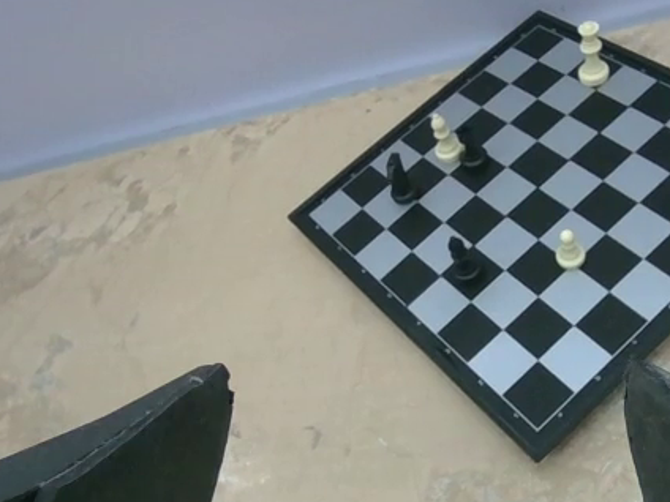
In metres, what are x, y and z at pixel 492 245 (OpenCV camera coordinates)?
(0.122, -0.004, 0.522)

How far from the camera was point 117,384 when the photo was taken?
621 mm

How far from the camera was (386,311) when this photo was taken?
52.7 centimetres

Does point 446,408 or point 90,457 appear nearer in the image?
point 90,457

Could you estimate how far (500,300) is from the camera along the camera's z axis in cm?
49.1

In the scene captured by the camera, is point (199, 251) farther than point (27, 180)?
No

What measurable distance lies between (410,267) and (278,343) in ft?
0.42

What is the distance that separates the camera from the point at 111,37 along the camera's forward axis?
734mm

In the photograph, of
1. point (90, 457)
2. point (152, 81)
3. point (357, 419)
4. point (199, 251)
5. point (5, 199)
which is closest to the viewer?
point (90, 457)

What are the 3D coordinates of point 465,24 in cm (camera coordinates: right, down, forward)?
(13.0, -22.2, 67.8)

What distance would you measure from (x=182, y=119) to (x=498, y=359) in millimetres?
495

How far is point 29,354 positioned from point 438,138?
1.430ft

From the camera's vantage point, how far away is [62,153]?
34.21 inches

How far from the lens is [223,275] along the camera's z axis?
2.119ft

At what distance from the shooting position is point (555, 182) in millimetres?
530

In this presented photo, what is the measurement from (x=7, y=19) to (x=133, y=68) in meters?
0.12

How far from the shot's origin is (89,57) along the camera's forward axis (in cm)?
75.7

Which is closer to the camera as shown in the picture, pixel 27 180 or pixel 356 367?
pixel 356 367

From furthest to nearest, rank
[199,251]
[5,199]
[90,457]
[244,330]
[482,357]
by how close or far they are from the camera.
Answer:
1. [5,199]
2. [199,251]
3. [244,330]
4. [482,357]
5. [90,457]

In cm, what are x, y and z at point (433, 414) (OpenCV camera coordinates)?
(7.2, 11.8, 48.4)

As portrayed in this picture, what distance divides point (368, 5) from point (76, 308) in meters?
0.41

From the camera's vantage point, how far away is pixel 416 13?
0.68 metres

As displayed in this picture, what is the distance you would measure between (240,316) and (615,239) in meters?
0.32
